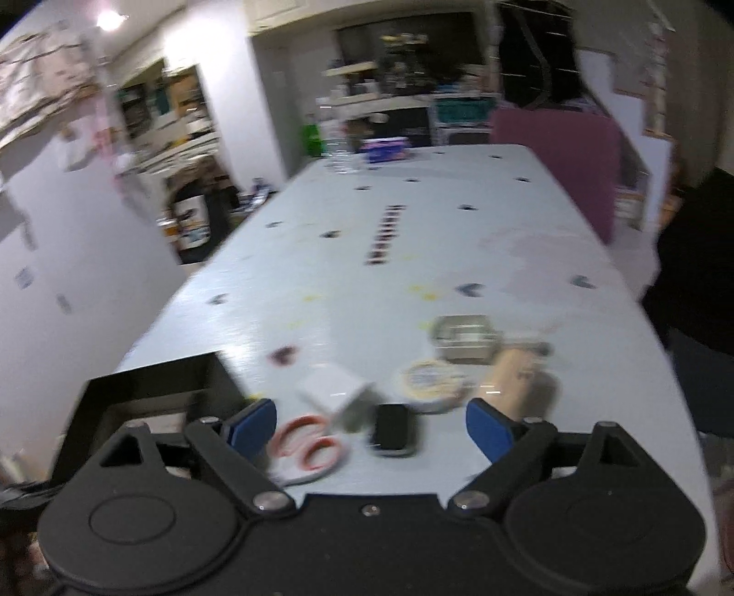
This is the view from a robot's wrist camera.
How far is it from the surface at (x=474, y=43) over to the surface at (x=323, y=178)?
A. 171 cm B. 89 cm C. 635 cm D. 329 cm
A

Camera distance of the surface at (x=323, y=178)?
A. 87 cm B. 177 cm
A

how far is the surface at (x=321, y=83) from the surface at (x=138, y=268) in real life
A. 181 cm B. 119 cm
A

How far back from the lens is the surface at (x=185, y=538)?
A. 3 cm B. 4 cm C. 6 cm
B

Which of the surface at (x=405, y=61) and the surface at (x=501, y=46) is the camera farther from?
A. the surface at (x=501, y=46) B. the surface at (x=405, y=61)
B

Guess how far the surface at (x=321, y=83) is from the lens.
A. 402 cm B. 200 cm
B

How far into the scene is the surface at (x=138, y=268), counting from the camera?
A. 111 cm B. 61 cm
A

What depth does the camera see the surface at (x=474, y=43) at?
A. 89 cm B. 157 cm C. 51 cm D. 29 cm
B

